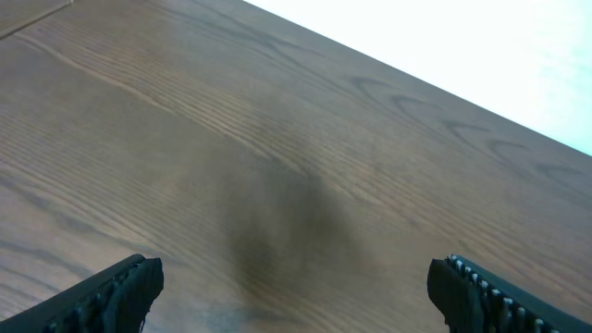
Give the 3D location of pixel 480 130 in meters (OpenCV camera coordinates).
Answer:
(0.359, -0.071, 0.587)

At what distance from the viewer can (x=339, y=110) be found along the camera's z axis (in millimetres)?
530

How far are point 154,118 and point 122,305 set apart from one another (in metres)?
0.41

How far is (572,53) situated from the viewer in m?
0.51

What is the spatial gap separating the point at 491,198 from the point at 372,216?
0.753 feet

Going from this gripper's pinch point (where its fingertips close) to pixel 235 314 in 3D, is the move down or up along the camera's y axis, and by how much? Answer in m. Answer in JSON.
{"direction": "down", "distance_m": 0.128}

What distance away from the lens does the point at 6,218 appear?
32.6 centimetres

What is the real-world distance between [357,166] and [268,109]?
171 millimetres

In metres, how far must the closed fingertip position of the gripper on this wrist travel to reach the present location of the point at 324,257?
0.30

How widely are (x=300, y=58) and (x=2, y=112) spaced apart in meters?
0.46

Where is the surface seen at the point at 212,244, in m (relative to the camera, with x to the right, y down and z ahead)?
(-0.103, 0.093, 0.360)

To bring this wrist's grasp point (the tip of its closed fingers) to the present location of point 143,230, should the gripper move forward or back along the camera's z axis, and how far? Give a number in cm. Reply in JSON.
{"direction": "forward", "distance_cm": 25.6}

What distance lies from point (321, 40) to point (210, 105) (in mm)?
300

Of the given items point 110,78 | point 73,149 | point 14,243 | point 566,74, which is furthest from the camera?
point 566,74

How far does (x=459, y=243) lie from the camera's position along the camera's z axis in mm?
436

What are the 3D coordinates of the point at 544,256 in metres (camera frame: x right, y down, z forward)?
(0.379, 0.139, 0.458)

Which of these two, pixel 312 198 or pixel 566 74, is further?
pixel 566 74

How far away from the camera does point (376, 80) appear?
60.2 cm

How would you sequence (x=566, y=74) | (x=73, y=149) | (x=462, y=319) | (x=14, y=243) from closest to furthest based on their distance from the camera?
(x=462, y=319)
(x=14, y=243)
(x=73, y=149)
(x=566, y=74)

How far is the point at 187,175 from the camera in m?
0.40

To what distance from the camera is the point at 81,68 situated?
17.97 inches

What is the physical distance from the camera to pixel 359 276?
1.241 feet

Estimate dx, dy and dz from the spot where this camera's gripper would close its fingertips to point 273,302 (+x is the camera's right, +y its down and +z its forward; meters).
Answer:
(-0.028, 0.120, 0.246)

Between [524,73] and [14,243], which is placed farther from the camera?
[524,73]

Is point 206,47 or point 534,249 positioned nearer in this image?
point 534,249

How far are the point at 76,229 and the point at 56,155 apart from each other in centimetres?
10.9

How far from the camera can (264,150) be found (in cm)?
44.9
